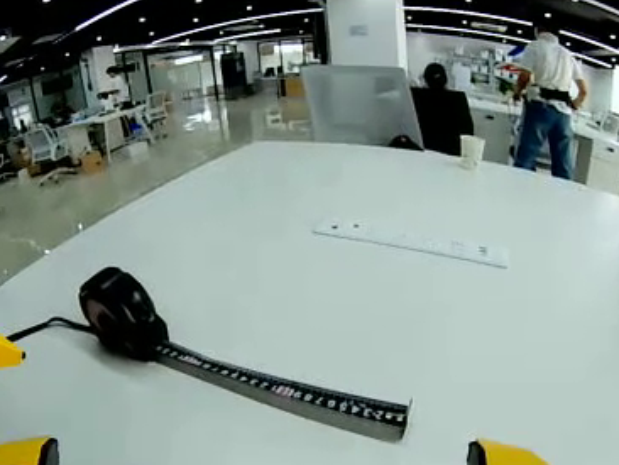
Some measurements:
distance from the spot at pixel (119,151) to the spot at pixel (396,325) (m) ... 5.12
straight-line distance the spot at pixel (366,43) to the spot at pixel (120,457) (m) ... 6.35
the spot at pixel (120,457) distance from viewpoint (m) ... 0.21
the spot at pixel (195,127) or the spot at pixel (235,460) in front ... spot at pixel (235,460)
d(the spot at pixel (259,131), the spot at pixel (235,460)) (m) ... 4.98
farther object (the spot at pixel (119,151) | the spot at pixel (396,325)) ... spot at pixel (119,151)
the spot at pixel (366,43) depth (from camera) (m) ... 5.45
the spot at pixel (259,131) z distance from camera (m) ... 4.89
